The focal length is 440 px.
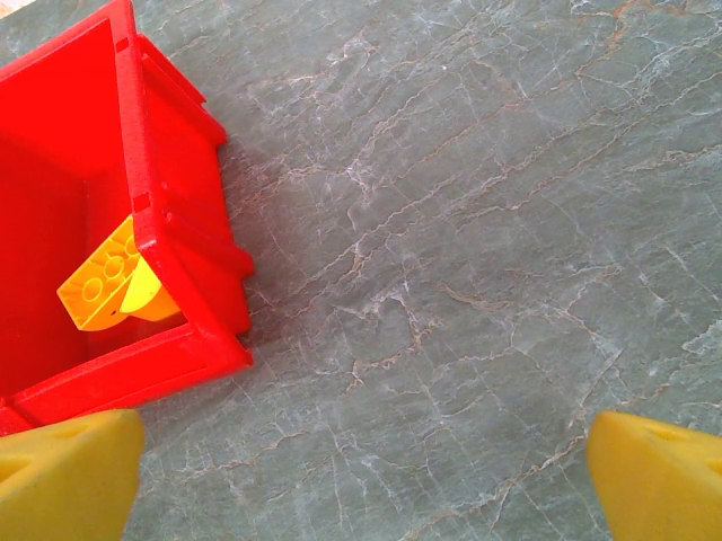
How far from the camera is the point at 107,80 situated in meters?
0.229

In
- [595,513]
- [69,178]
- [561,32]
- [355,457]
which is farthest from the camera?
[69,178]

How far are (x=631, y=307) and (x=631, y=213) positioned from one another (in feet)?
0.131

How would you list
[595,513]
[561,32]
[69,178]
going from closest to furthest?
[595,513]
[561,32]
[69,178]

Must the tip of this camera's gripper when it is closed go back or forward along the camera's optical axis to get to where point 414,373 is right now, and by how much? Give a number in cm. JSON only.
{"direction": "forward", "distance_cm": 9.5}

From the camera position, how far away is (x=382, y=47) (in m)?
0.253

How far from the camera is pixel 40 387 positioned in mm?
186

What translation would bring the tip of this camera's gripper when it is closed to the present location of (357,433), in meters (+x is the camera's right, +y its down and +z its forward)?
(-0.004, 0.036, 0.095)

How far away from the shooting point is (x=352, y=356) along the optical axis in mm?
200

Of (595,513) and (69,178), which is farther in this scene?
(69,178)

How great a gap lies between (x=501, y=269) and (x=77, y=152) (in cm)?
25.3

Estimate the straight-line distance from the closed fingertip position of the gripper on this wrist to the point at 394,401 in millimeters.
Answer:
98

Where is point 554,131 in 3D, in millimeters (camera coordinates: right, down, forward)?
(88, -63, 204)

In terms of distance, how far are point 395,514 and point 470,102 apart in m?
0.193

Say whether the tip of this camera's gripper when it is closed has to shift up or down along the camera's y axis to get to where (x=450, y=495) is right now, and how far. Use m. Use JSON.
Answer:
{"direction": "down", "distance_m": 0.053}

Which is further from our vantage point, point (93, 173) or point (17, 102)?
point (93, 173)

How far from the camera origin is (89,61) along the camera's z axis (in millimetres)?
219

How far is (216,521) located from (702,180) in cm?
25.3

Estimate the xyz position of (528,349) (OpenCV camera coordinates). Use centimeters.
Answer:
(6.6, 3.4, 17.8)

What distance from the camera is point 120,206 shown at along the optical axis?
26.6 cm

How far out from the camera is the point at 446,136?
0.221 m

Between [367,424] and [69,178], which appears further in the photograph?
[69,178]

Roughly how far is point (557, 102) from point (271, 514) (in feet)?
0.749

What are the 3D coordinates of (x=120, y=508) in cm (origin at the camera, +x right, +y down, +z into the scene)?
(-4.8, 4.7, 8.5)

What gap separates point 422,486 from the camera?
17.4 centimetres

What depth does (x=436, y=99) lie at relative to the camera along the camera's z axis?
9.05 inches

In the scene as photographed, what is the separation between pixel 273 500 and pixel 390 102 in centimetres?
20.4
